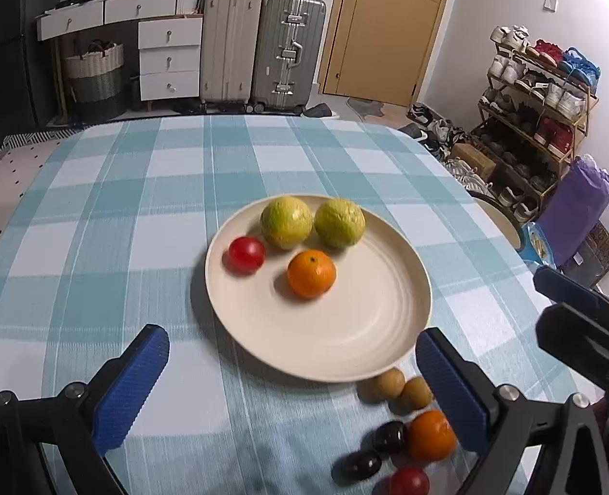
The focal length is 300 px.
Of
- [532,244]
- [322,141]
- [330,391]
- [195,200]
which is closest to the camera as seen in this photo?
[330,391]

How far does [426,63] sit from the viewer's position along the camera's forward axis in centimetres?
200.3

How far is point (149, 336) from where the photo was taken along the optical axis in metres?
0.093

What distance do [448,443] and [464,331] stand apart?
0.130 m

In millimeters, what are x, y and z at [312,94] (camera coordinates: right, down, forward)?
(68, -1150, 2028)

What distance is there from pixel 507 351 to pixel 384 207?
0.233 metres

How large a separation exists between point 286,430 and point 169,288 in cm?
14.9

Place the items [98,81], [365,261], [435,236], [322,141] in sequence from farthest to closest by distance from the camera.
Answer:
[98,81]
[322,141]
[435,236]
[365,261]

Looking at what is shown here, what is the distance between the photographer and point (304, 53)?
4.528 feet

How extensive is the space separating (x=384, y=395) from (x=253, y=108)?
1672 mm

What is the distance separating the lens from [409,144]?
543mm

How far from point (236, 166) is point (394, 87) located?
2327mm

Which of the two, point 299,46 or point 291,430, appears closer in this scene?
point 291,430

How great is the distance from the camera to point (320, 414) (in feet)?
0.612

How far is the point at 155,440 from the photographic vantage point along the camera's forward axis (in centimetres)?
14.9

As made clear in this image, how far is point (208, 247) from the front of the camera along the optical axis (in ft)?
0.900

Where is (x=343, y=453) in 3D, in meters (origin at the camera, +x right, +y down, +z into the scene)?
(0.028, 0.142, 0.168)

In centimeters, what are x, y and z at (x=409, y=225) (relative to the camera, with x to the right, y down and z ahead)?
(13.2, -2.8, 35.7)

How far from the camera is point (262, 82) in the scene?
1.463m

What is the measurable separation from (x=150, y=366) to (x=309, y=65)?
1.722 metres

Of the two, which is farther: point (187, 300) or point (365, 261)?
point (365, 261)

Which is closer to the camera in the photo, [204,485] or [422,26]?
[204,485]

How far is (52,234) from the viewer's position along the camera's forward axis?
0.783ft
